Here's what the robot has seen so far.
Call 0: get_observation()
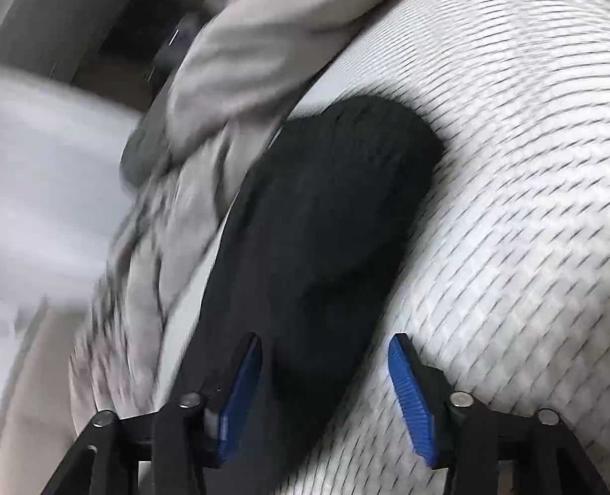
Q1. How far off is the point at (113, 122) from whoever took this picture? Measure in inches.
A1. Somewhere near 62.2 in.

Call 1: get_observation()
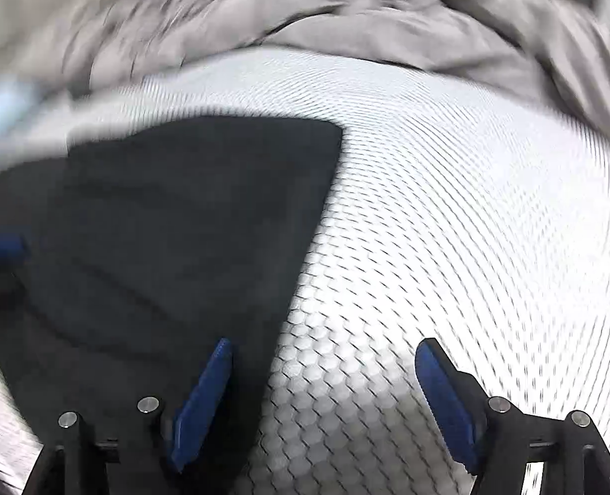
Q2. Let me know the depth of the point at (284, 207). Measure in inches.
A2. I'd estimate 7.3 in.

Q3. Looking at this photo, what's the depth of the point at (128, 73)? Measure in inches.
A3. The point at (128, 73) sits about 17.5 in away.

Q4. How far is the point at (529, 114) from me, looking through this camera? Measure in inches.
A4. Roughly 12.1 in.

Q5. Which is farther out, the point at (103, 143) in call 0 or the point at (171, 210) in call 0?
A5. The point at (103, 143) in call 0 sits farther back.

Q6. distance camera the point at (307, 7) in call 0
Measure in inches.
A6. Estimated at 12.0 in.

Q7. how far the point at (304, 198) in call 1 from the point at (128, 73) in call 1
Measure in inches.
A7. Roughly 20.5 in in a straight line.

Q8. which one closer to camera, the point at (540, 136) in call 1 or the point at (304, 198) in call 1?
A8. The point at (304, 198) in call 1 is in front.

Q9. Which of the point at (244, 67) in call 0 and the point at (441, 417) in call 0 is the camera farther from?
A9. The point at (244, 67) in call 0 is the more distant one.

